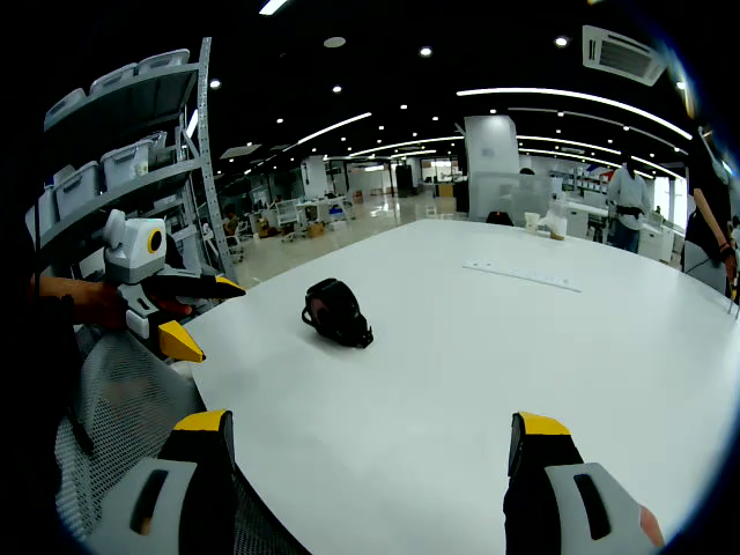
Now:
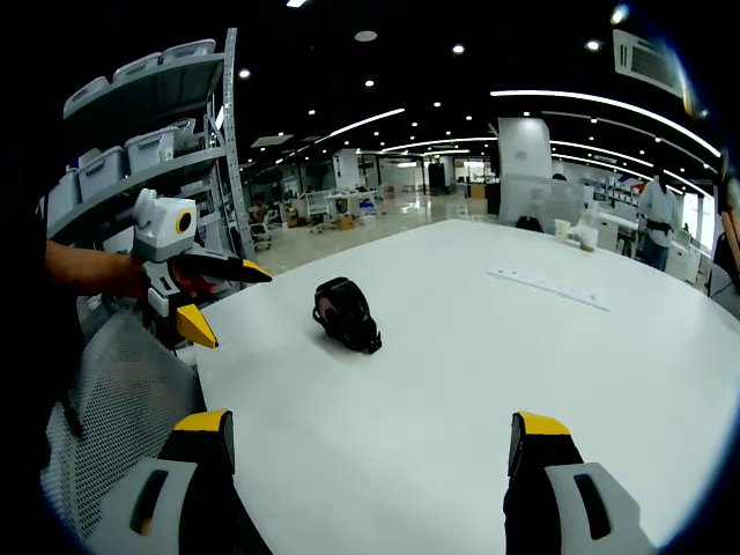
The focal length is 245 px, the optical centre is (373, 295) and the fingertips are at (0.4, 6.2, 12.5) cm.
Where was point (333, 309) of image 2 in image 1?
[325, 308]
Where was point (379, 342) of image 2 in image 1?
[370, 336]
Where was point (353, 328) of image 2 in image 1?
[345, 326]
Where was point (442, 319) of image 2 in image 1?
[427, 312]
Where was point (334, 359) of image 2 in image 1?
[328, 357]
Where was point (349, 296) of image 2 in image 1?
[340, 295]
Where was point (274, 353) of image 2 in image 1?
[267, 358]
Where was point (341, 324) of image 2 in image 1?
[333, 323]
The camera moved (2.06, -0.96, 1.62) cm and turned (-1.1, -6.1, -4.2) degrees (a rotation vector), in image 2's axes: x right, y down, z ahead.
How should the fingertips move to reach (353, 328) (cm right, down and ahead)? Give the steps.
In image 1: (345, 326)
Lens distortion: small
Corrected for the turn = (345, 326) rotated by (1.1, 6.1, 4.2) degrees = (369, 320)
Disparity in x = 369 - 353 = 16 px
Pixels from centre = 369 - 373 = -4 px
Depth = (focal length * move right - pixels from centre * move ahead) / disparity = (245 * 2.06 - (-4) * 1.62) / 16 = (504.7 - (-6.48)) / 16 = 511.18 / 16 = 31.9 cm
Right of the camera = (x - centre x) * depth / focal length = (353 - 373) * 31.9 / 245 = -2.6 cm
Down from the camera = (y - centre y) * depth / focal length = (328 - 295) * 31.9 / 245 = 4.3 cm
Offset = (right, down, depth) - fingertips = (-2.6, 4.3, 31.9) - (0.4, 6.2, 12.5) = (-3.0, -1.9, 19.4) cm
If I closed now, would that point be between the fingertips? no
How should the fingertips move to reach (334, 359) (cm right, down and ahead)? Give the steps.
In image 1: (328, 357)
Lens distortion: small
Corrected for the turn = (328, 357) rotated by (1.1, 6.1, 4.2) degrees = (351, 349)
Disparity in x = 351 - 334 = 17 px
Pixels from centre = 351 - 373 = -22 px
Depth = (focal length * move right - pixels from centre * move ahead) / disparity = (245 * 2.06 - (-22) * 1.62) / 17 = (504.7 - (-35.64)) / 17 = 540.34 / 17 = 31.8 cm
Right of the camera: about -5.2 cm
Down from the camera: about 8.5 cm
Offset = (right, down, depth) - fingertips = (-5.2, 8.5, 31.8) - (0.4, 6.2, 12.5) = (-5.6, 2.3, 19.3) cm
If I closed now, would that point be between the fingertips? no
